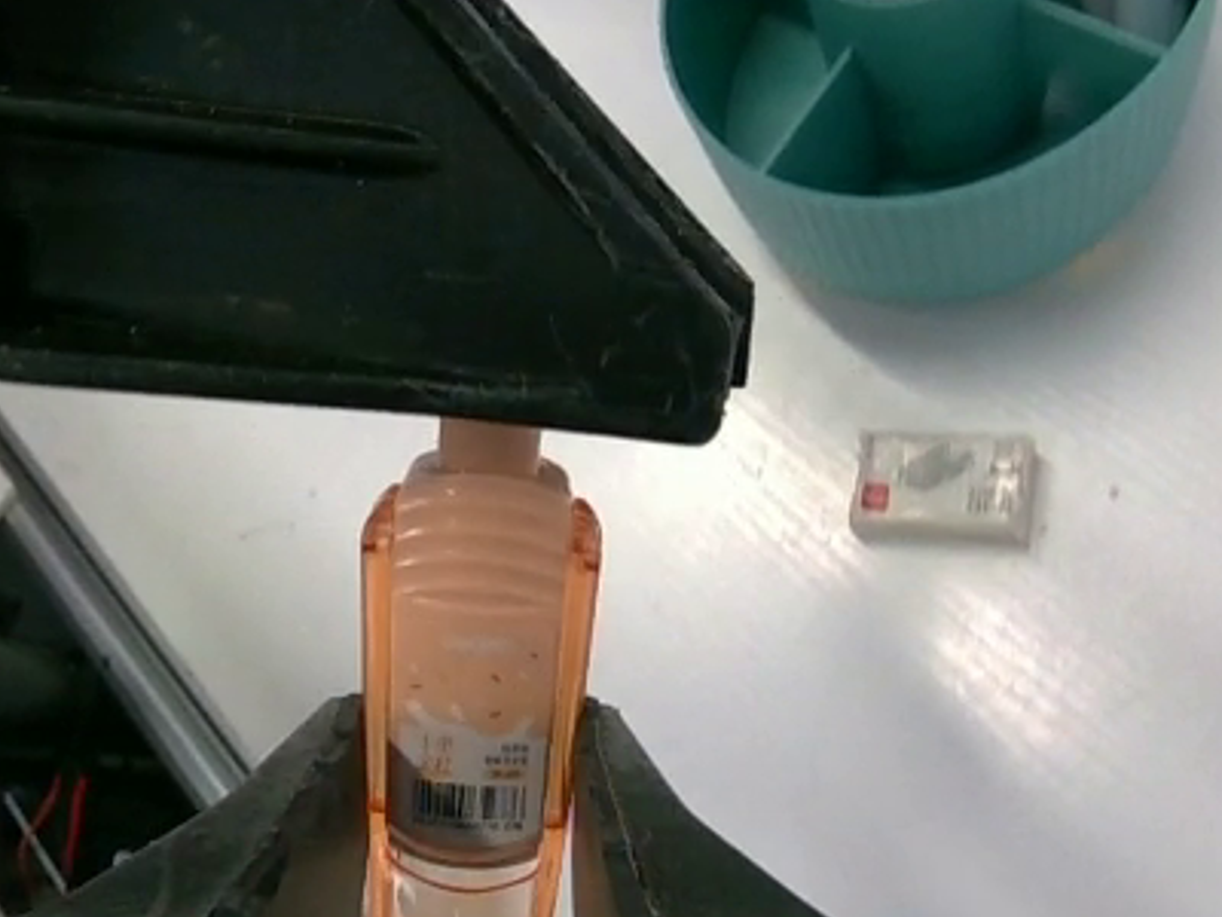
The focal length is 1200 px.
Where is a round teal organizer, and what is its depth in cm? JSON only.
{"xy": [939, 145], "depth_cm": 36.1}
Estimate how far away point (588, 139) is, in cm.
11.2
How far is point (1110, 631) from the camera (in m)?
0.360
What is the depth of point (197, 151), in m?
0.113
